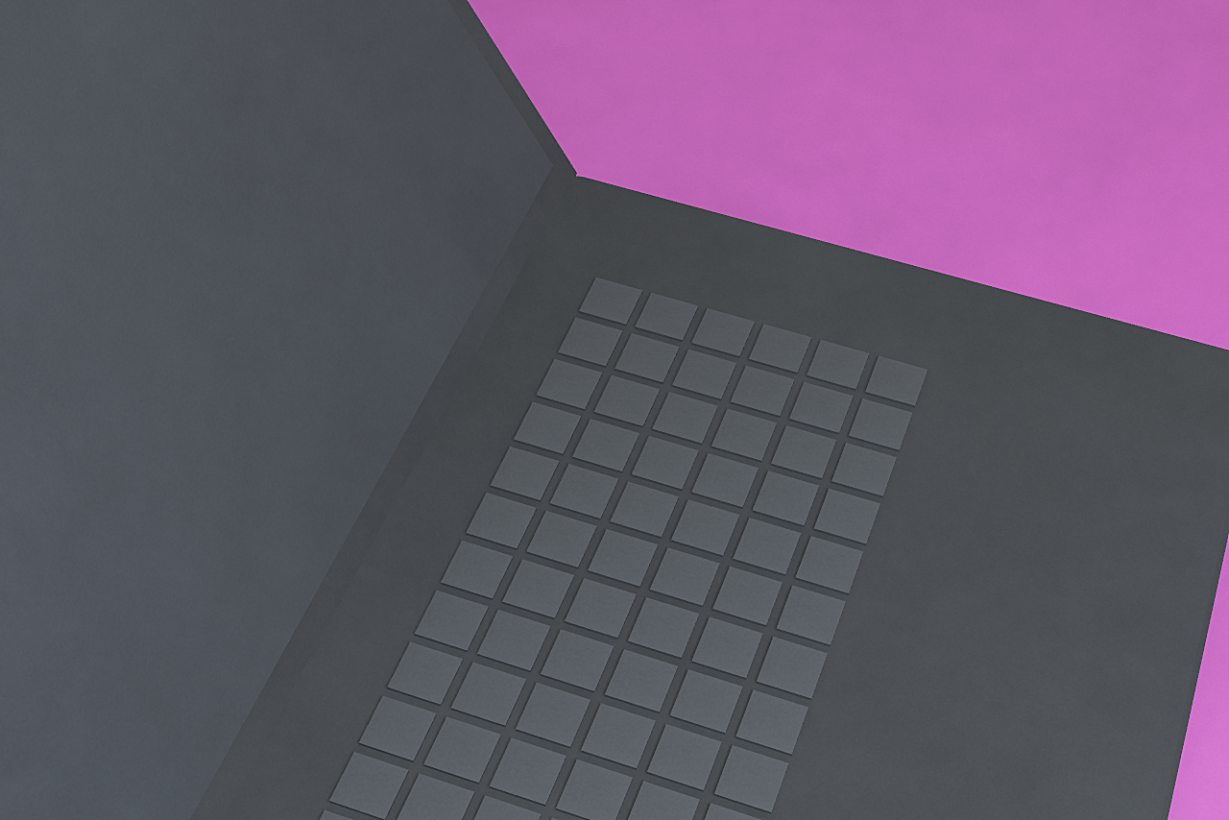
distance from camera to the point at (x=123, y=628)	54 cm
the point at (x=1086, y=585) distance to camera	62 cm
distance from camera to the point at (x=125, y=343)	55 cm
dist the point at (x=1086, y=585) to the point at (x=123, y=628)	27 cm
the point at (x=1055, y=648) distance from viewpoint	60 cm
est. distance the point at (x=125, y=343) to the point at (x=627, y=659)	16 cm
